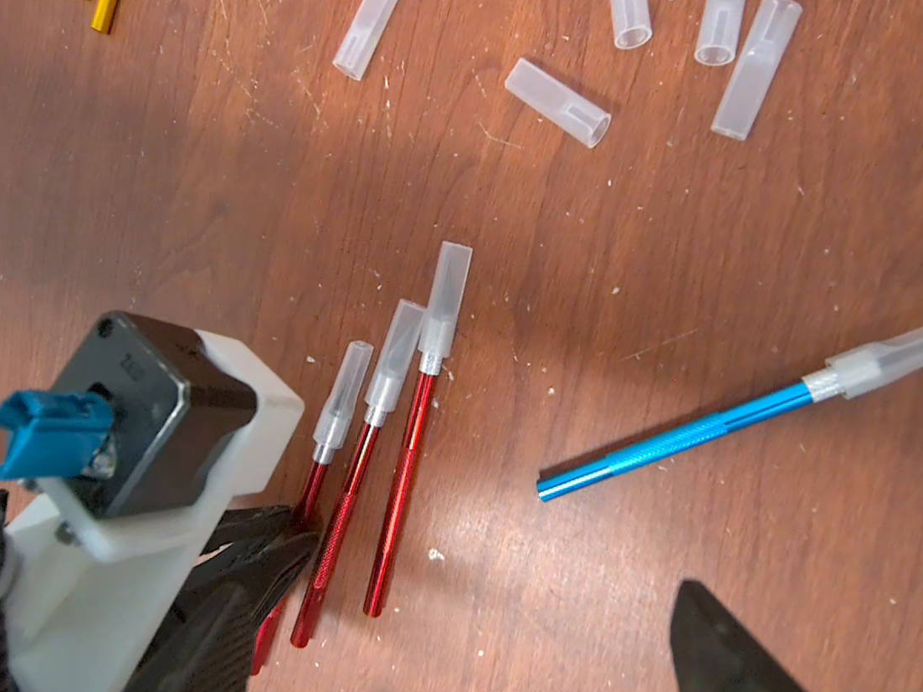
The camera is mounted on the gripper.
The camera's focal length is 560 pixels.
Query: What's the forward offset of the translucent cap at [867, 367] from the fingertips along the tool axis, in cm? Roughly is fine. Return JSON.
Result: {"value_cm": 8}
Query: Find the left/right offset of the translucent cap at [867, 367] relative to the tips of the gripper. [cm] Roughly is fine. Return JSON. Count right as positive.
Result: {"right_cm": 12}
